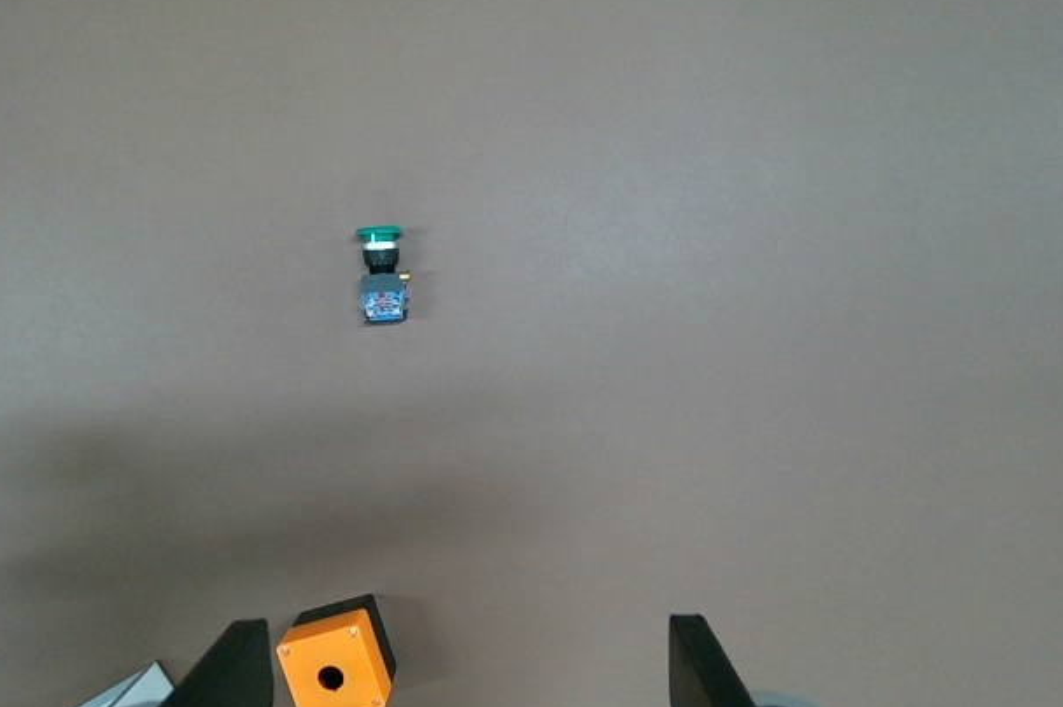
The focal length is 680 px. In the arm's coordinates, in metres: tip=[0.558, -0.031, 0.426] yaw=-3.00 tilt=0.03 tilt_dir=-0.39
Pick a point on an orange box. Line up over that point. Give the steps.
Orange box: at (333, 655)
Going straight down, the gripper lands at: (512, 401)
Gap right in the picture ≈ -0.149 m
Gap up in the picture ≈ -0.201 m
Picture right, in the arm's axes = (cos(yaw), sin(yaw)) = (cos(-3.00), sin(-3.00)) = (-0.990, -0.141)
Picture up, in the arm's axes = (-sin(yaw), cos(yaw)) = (0.141, -0.990)
Move = gap right × picture right + gap up × picture up = -0.149 × (-0.990, -0.141) + (-0.201) × (0.141, -0.990) = (0.119, 0.220) m
Target = tip + move = (0.558, -0.031) + (0.119, 0.220) = (0.677, 0.189) m
Distance to move = √(0.119² + 0.220²) = 0.250 m
Lined up before the move (within 0.02 m)? 0.250 ≥ 0.02, so no
